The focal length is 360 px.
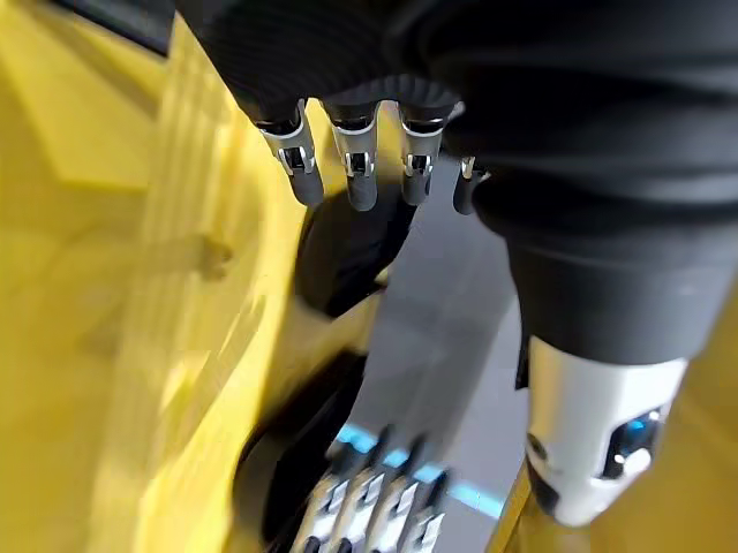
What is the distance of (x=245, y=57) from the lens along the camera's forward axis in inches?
3.00

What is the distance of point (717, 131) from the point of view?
0.136ft

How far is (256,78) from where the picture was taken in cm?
8.2

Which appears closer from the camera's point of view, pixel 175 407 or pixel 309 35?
pixel 309 35

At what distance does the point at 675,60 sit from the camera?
0.04 meters

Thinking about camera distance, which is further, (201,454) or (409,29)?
(201,454)

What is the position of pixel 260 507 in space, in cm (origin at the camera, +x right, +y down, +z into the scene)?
(-11.5, 20.7, 35.7)

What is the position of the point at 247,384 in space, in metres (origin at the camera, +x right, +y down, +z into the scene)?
(-0.115, 0.078, 0.322)

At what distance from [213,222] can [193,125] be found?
0.178 feet

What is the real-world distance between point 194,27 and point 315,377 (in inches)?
17.00

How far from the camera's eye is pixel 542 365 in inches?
2.65

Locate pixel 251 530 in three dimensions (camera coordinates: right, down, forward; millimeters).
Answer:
(-129, 243, 377)

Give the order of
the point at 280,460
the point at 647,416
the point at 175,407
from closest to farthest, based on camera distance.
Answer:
the point at 647,416 < the point at 175,407 < the point at 280,460

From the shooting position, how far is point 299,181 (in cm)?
15.7

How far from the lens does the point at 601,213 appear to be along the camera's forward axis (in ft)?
0.16

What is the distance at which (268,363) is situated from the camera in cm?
34.3

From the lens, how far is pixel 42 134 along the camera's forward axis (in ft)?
1.46

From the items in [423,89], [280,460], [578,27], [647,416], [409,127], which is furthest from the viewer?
[280,460]

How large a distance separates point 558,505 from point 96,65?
67.5 centimetres

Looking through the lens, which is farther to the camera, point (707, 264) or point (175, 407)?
point (175, 407)

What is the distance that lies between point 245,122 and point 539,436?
0.22 metres

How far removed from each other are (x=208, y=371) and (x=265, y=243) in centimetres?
10.4

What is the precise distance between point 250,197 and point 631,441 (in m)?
0.24
